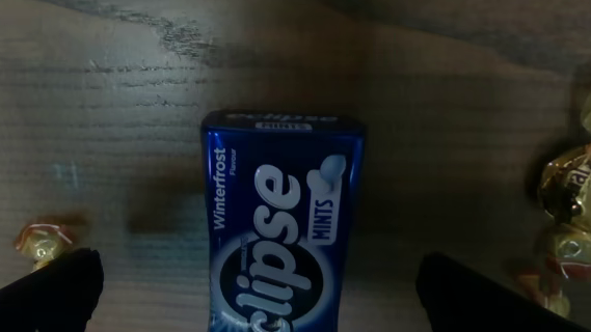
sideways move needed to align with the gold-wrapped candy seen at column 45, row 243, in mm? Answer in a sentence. Laterally, the gold-wrapped candy seen at column 45, row 243 lies away from the gripper tips by 70 mm to the left.
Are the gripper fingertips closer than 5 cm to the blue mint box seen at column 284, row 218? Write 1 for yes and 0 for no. 1
